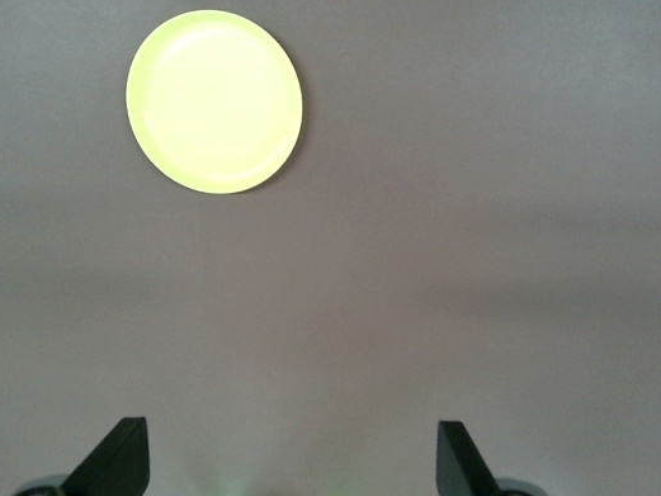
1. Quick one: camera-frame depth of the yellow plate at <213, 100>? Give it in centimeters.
52.7
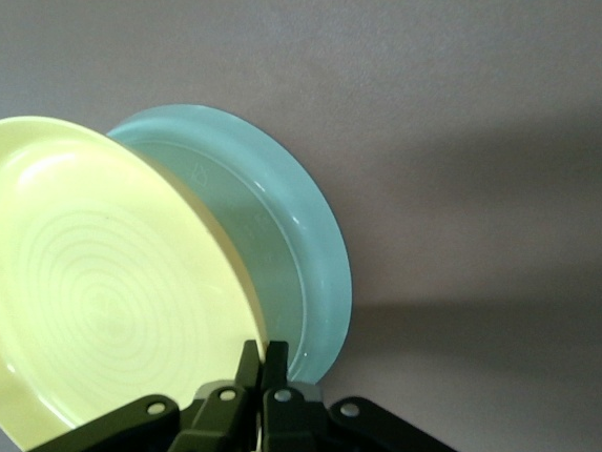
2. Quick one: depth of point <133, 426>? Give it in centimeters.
10.3
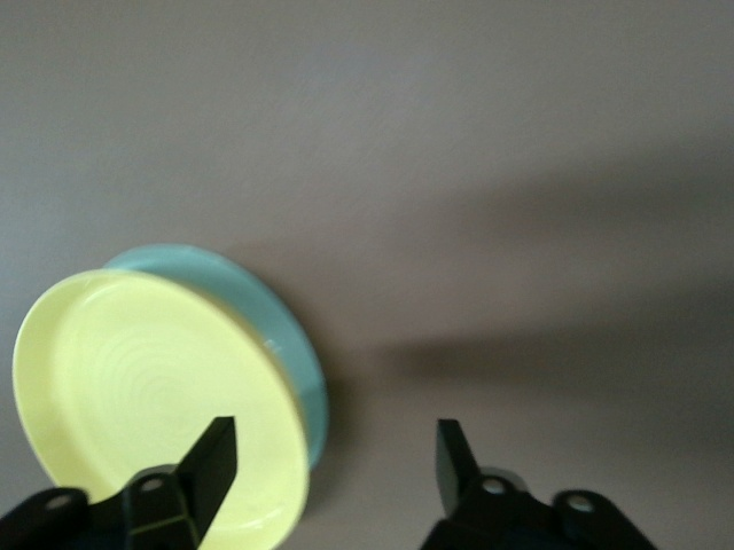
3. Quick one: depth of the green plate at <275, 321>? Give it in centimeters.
23.9
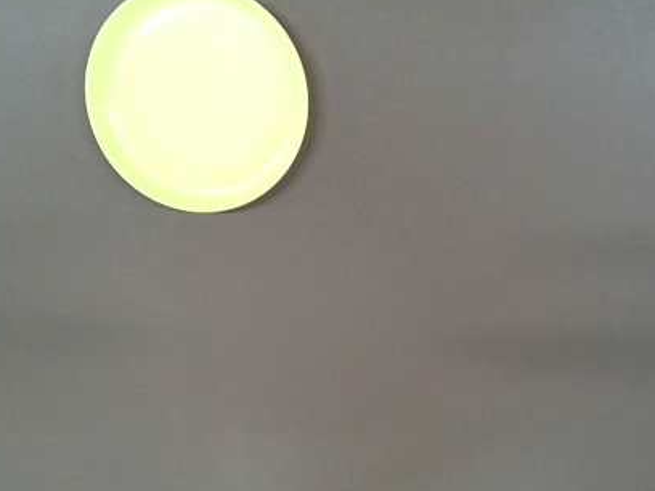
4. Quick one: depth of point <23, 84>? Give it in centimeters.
54.9
